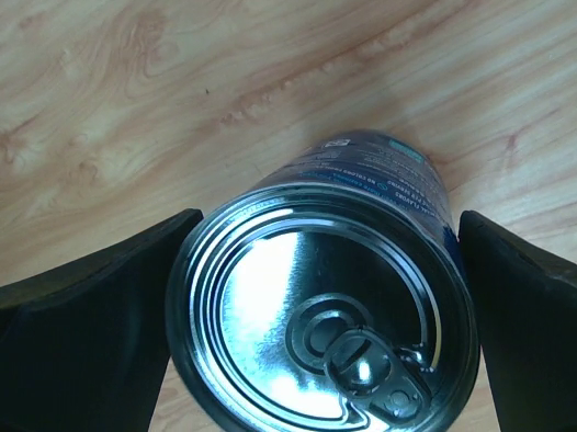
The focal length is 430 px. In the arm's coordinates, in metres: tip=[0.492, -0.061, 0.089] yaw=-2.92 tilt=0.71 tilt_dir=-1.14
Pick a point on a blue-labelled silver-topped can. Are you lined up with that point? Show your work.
Blue-labelled silver-topped can: at (320, 308)
Spot straight below the gripper: (329, 222)
Error right in the picture ≈ 0.007 m, ignoring height (the point only appears left of the landing spot because of the viewpoint)
Error up in the picture ≈ -0.011 m
Picture right, in the arm's axes = (cos(yaw), sin(yaw)) = (cos(-2.92), sin(-2.92)) = (-0.976, -0.220)
Picture up, in the arm's axes = (-sin(yaw), cos(yaw)) = (0.220, -0.976)
Move = error right · picture right + error up · picture up = 0.007 · (-0.976, -0.220) + (-0.011) · (0.220, -0.976) = (-0.009, 0.009) m
Target = tip + move = (0.492, -0.061) + (-0.009, 0.009) = (0.483, -0.052) m
Distance to move = √((-0.009)² + 0.009²) = 0.013 m
Lined up (within 0.02 m)? 0.013 < 0.02, so yes
